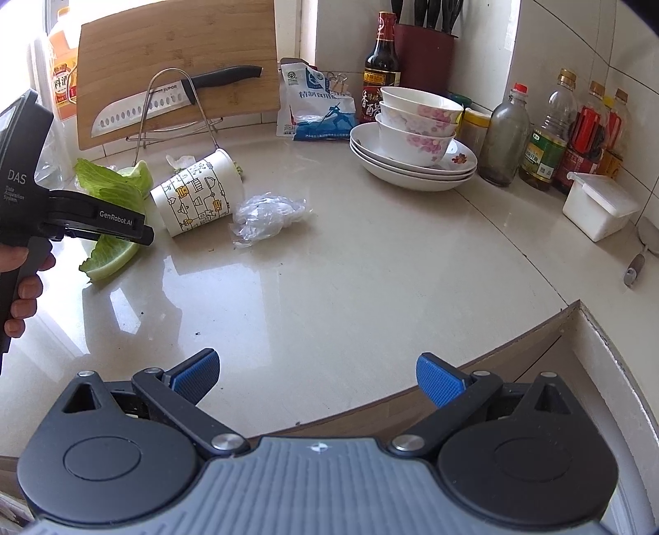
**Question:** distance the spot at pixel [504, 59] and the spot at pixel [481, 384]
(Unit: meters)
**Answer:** 0.55 m

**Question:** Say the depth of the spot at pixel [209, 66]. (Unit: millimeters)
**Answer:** 385 mm

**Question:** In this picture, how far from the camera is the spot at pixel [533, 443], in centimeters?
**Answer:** 5 cm

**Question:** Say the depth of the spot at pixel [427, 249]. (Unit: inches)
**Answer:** 12 in

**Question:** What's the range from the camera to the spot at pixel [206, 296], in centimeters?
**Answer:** 24 cm

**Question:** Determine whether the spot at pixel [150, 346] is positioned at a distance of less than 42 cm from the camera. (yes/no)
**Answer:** yes

